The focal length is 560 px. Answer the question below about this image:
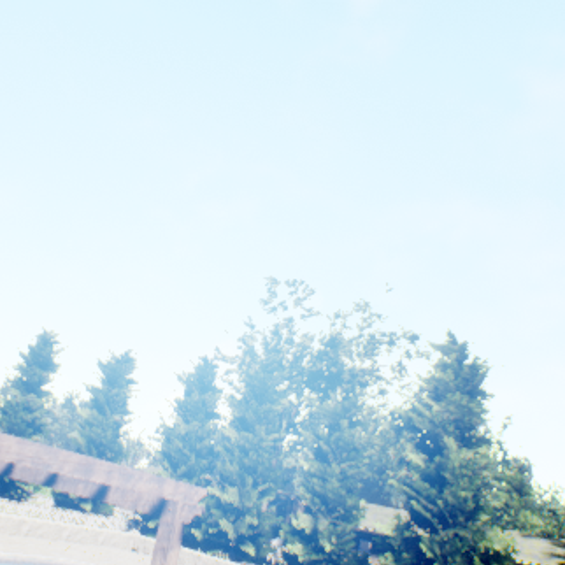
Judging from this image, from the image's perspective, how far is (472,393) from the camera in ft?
97.9

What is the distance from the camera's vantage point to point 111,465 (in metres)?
4.25

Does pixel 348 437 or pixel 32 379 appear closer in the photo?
pixel 348 437

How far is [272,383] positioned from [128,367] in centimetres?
1171

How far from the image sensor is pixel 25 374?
4186 centimetres

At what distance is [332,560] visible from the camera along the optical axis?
2842cm

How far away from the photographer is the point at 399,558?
2562 cm

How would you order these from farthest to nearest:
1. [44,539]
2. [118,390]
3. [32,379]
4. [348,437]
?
[32,379]
[118,390]
[348,437]
[44,539]

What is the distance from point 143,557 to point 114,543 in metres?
2.32

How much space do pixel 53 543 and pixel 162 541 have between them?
956 inches

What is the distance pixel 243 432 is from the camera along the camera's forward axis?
31.1 m

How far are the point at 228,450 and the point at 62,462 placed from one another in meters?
29.6

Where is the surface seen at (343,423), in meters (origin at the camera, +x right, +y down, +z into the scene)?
(2.93, 7.53, 30.43)

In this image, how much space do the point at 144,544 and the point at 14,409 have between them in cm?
1721

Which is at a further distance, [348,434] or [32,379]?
[32,379]

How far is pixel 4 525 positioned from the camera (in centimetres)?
2357

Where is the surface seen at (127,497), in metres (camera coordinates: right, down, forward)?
(-1.51, 2.07, 5.18)

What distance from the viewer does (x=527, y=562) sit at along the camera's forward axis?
4207cm

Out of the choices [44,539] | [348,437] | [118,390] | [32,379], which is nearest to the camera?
[44,539]

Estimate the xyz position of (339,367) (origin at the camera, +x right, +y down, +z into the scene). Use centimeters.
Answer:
(442, 734, 4896)

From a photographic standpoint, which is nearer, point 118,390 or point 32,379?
point 118,390

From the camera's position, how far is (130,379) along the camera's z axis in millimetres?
39150

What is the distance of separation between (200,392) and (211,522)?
8.33 metres
